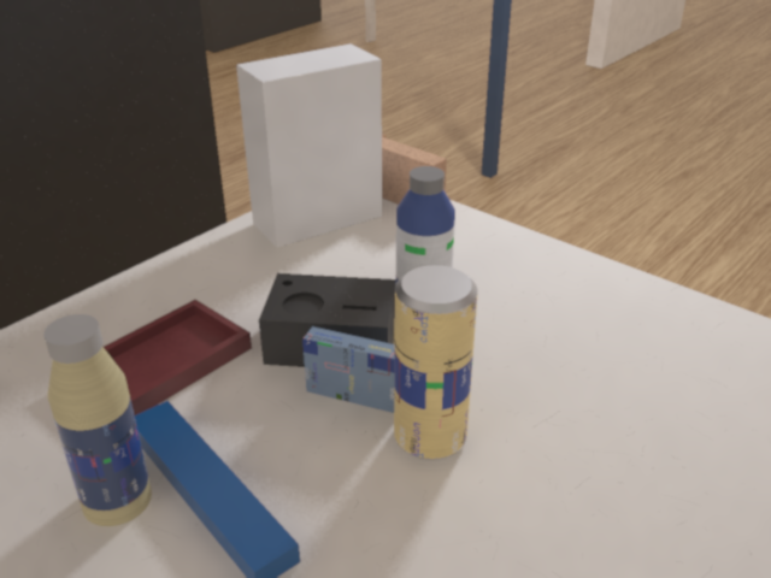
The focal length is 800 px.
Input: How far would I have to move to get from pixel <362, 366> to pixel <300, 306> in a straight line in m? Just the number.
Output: 0.09
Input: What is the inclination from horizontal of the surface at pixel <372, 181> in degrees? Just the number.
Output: 90
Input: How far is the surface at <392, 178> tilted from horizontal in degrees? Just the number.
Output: 90
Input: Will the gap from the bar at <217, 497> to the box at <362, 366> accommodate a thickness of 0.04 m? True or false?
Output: True
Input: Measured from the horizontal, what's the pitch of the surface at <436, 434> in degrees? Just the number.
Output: 90
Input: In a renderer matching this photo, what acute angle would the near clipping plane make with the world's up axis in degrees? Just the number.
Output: 34
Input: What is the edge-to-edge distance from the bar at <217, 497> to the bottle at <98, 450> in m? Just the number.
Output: 0.01
